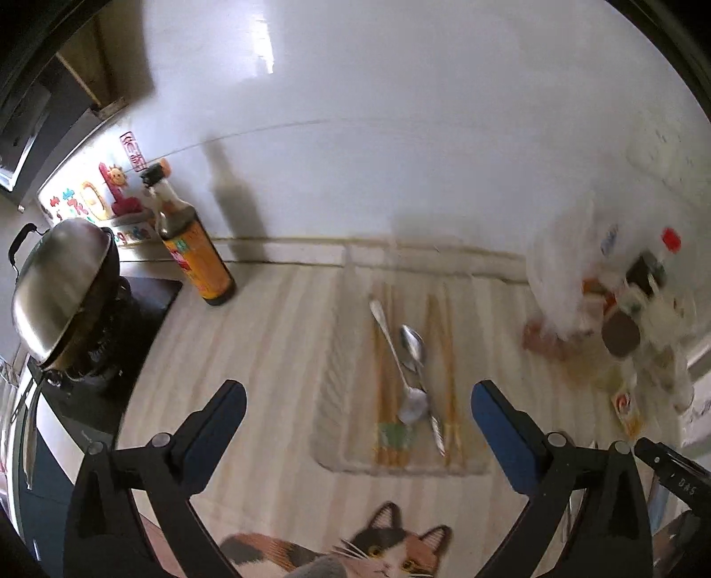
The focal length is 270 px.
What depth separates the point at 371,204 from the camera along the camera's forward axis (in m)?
0.352

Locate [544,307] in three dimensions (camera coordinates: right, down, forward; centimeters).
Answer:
(24.4, 0.7, 29.5)

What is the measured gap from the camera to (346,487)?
9.79 inches

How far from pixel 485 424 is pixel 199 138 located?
1.420 feet

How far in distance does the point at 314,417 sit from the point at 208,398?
152 mm

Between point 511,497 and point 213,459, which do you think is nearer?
point 213,459

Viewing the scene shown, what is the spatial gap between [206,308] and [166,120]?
1.033 feet

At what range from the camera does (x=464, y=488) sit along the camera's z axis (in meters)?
0.235

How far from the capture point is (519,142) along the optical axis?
22.9 cm

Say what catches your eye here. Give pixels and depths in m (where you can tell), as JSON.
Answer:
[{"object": "lidded wok", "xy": [58, 289]}, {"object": "clear tray", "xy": [331, 454]}, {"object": "soy sauce bottle", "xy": [196, 249], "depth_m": 0.321}, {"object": "cat-print mat", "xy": [382, 551]}]

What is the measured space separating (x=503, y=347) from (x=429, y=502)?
8.76 inches

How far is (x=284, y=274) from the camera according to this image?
17.24 inches

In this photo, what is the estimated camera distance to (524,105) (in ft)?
0.625

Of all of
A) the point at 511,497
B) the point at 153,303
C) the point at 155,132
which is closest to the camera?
the point at 511,497

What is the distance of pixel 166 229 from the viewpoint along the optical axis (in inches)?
11.13

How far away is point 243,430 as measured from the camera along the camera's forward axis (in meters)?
0.290

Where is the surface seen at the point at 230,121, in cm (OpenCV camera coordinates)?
(-16.3, -23.2, 26.3)

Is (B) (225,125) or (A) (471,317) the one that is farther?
(A) (471,317)
